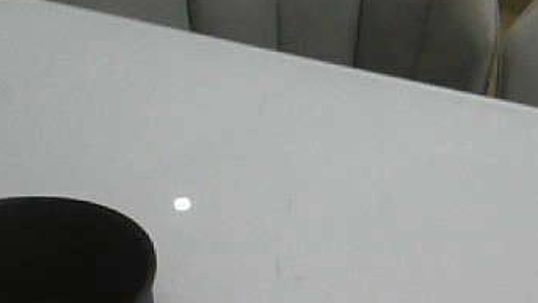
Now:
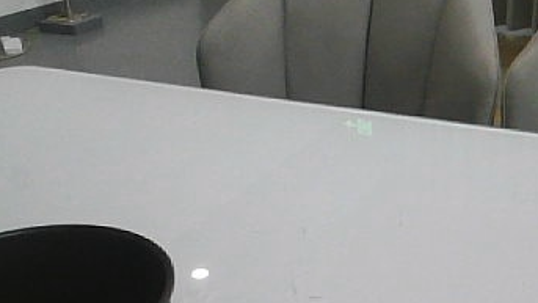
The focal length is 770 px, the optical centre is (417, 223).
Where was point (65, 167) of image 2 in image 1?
[46, 114]
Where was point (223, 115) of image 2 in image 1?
[212, 64]
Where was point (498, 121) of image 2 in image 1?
[493, 84]
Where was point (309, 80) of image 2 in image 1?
[302, 25]
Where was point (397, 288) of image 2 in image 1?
[382, 270]
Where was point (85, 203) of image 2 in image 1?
[67, 156]
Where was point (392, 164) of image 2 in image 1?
[384, 131]
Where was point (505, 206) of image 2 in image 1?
[496, 186]
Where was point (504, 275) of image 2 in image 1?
[490, 262]
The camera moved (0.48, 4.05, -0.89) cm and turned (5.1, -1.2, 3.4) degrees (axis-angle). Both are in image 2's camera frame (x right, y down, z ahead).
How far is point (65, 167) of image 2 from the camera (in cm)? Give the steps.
Match in image 1: (46, 114)
Lens distortion: small
With the camera's turn undone = (46, 114) rotated by (-5.1, 1.2, -3.4) degrees = (65, 205)
Parallax in y = 205 - 167 = 38 px
Pixels from centre = 205 - 223 = -18 px
Depth = (focal length · move down - pixels from centre · move ahead) / parallax = (770 · 4.05 - (-18) · (-0.89)) / 38 = (3118.5 - 16.02) / 38 = 3102.48 / 38 = 81.6 cm
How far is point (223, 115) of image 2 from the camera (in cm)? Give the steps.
Match in image 1: (212, 64)
Lens distortion: small
With the camera's turn undone = (212, 64) rotated by (-5.1, 1.2, -3.4) degrees = (225, 147)
Parallax in y = 147 - 115 = 32 px
Pixels from centre = 147 - 223 = -76 px
Depth = (focal length · move down - pixels from centre · move ahead) / parallax = (770 · 4.05 - (-76) · (-0.89)) / 32 = (3118.5 - 67.64) / 32 = 3050.86 / 32 = 95.3 cm
